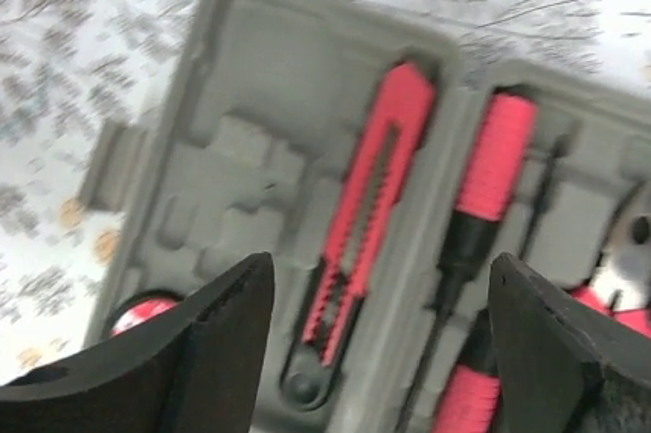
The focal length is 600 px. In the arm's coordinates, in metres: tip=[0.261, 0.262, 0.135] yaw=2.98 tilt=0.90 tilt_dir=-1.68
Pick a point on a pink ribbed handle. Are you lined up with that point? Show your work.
Pink ribbed handle: at (490, 176)
Spot straight below the gripper: (401, 243)
Offset right in the image ≈ 0.038 m
Offset up in the image ≈ 0.029 m
Image right, in the arm's axes = (cos(yaw), sin(yaw)) = (cos(2.98), sin(2.98)) = (-0.987, 0.161)
Image up, in the arm's axes = (-sin(yaw), cos(yaw)) = (-0.161, -0.987)
Move = offset right · image right + offset up · image up = 0.038 · (-0.987, 0.161) + 0.029 · (-0.161, -0.987) = (-0.042, -0.023) m
Target = tip + move = (0.261, 0.262) + (-0.042, -0.023) = (0.219, 0.239) m
Length of the move = √((-0.042)² + (-0.023)²) = 0.048 m
Lined up (within 0.02 m)? 0.048 ≥ 0.02, so no
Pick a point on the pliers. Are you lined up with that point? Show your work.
Pliers: at (618, 290)
Spot straight below the gripper: (401, 243)
Offset right in the image ≈ 0.091 m
Offset up in the image ≈ -0.020 m
Image right, in the arm's axes = (cos(yaw), sin(yaw)) = (cos(2.98), sin(2.98)) = (-0.987, 0.161)
Image up, in the arm's axes = (-sin(yaw), cos(yaw)) = (-0.161, -0.987)
Move = offset right · image right + offset up · image up = 0.091 · (-0.987, 0.161) + (-0.020) · (-0.161, -0.987) = (-0.087, 0.034) m
Target = tip + move = (0.261, 0.262) + (-0.087, 0.034) = (0.174, 0.296) m
Length of the move = √((-0.087)² + 0.034²) = 0.093 m
Lined up (within 0.02 m)? 0.093 ≥ 0.02, so no
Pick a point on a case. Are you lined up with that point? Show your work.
Case: at (235, 176)
Spot straight below the gripper: (401, 243)
Offset right in the image ≈ -0.077 m
Offset up in the image ≈ 0.031 m
Image right, in the arm's axes = (cos(yaw), sin(yaw)) = (cos(2.98), sin(2.98)) = (-0.987, 0.161)
Image up, in the arm's axes = (-sin(yaw), cos(yaw)) = (-0.161, -0.987)
Move = offset right · image right + offset up · image up = -0.077 · (-0.987, 0.161) + 0.031 · (-0.161, -0.987) = (0.071, -0.043) m
Target = tip + move = (0.261, 0.262) + (0.071, -0.043) = (0.332, 0.219) m
Length of the move = √(0.071² + (-0.043)²) = 0.083 m
Lined up (within 0.02 m)? 0.083 ≥ 0.02, so no
